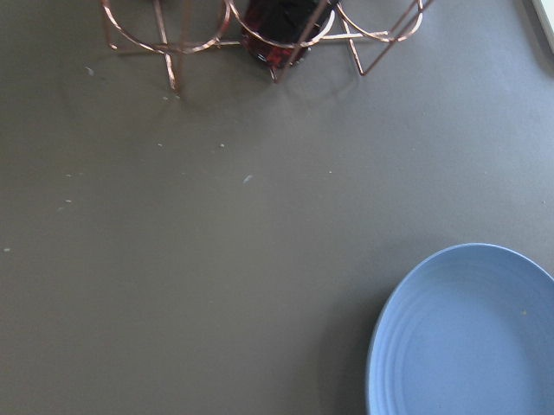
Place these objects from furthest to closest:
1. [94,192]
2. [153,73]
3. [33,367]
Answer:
[153,73] → [94,192] → [33,367]

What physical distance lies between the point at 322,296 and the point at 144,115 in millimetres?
204

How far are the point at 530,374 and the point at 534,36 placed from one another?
1.248 ft

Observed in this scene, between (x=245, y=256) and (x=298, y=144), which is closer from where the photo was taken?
(x=245, y=256)

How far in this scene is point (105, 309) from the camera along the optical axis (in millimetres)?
281

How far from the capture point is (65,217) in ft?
0.94

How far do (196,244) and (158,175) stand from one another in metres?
0.06

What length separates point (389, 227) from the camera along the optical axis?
1.179 ft

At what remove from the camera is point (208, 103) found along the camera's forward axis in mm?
338

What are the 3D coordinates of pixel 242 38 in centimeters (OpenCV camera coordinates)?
(-2.9, -14.6, 34.3)

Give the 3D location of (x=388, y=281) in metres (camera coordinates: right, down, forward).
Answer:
(0.096, 0.062, 0.347)

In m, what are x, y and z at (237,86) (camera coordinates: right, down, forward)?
(-0.035, -0.108, 0.349)

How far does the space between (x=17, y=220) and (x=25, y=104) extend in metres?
0.09

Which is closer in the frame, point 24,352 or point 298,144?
point 24,352

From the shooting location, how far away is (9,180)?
0.28 m

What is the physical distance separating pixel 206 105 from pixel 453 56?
27.5 cm

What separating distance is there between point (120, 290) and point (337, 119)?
0.23 m

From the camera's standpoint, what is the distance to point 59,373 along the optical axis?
26.4cm

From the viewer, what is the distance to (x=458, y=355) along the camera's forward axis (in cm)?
34.6

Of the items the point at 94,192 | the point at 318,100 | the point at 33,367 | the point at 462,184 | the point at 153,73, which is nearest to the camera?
the point at 33,367

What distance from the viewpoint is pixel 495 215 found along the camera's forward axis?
39.6cm

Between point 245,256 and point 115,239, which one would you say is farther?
point 245,256

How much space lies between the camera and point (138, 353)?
280 millimetres
